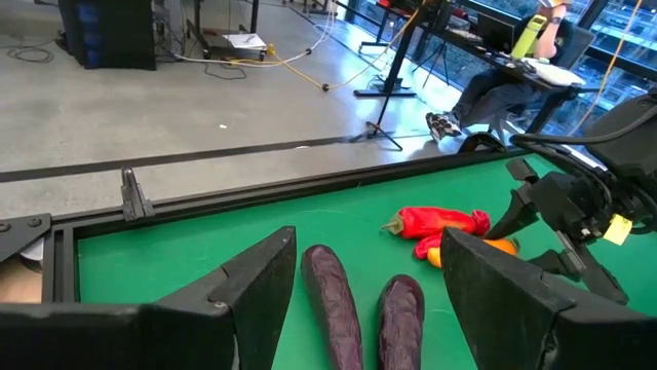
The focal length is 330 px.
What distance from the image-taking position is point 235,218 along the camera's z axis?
1.234ft

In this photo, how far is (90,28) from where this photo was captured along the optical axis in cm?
201.6

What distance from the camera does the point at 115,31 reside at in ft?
6.784

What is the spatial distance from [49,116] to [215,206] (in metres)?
1.874

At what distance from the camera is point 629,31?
2.267 meters

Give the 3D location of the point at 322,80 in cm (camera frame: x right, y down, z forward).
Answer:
(-7.1, -89.0, 275.1)

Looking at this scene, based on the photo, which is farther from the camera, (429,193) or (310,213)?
(429,193)

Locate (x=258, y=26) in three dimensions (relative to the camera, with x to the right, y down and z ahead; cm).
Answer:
(-75.1, -166.0, 339.0)

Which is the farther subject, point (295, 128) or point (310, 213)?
point (295, 128)

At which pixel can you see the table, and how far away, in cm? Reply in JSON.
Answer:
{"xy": [542, 84], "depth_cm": 159.5}

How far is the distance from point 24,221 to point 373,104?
2487 millimetres

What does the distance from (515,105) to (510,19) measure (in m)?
0.627

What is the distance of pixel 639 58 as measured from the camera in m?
2.285

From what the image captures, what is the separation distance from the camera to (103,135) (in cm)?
164.1

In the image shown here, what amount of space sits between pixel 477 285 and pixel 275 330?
0.175 ft

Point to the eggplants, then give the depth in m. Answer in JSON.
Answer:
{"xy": [337, 309], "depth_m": 0.279}

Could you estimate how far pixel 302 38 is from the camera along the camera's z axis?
11.118ft

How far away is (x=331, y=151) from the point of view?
1.960 m

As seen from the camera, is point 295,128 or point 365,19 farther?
point 365,19
